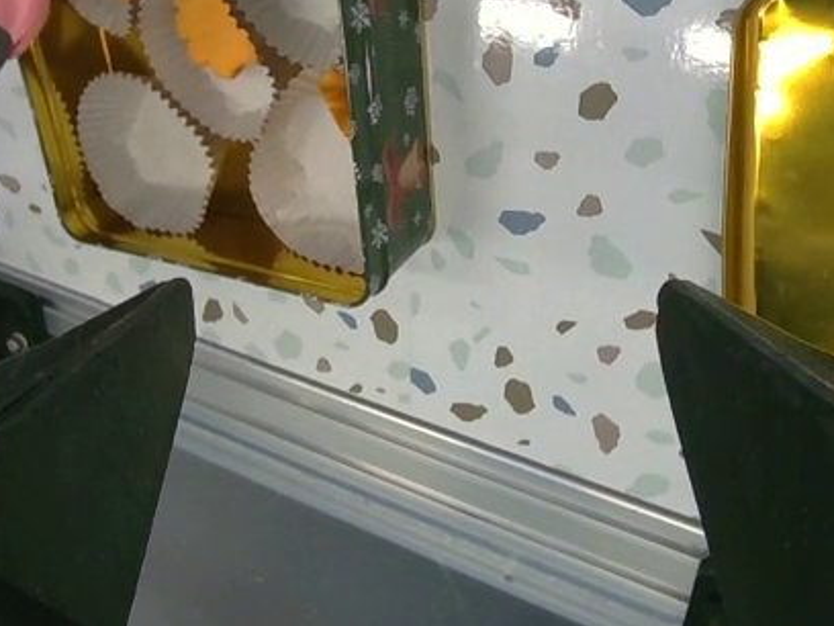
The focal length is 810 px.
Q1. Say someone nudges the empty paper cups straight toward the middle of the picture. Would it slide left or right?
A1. Right.

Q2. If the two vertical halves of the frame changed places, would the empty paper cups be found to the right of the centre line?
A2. Yes.

